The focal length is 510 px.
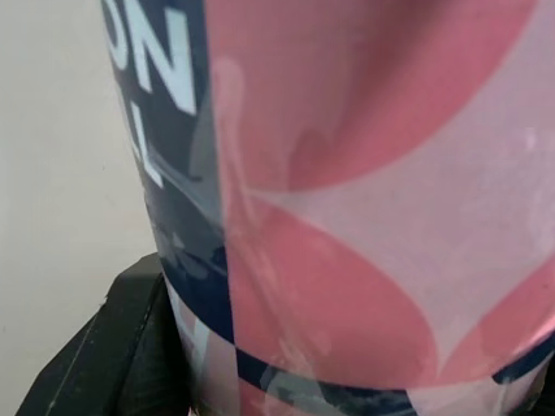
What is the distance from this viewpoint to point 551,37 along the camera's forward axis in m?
0.042

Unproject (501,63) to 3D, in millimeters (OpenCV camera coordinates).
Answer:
(19, -13, 43)

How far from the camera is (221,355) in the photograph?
2.45 inches

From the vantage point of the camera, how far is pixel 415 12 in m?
0.040

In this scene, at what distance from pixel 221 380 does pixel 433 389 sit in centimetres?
2.6

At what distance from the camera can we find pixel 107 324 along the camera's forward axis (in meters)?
0.068

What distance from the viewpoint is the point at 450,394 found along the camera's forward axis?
5.7 centimetres

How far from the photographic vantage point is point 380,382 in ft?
0.183

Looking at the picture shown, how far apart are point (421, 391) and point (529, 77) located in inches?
1.39

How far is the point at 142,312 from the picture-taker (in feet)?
0.224

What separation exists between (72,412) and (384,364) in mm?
36

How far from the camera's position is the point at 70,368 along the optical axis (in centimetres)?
6.3

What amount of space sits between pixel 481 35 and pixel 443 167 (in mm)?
12

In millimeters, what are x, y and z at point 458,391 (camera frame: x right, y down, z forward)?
(21, 21, 57)

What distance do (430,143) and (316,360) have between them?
2.7cm

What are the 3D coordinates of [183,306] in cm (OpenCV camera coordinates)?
(-1.1, 1.2, 6.3)

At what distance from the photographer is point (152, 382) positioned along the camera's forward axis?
6.7 cm
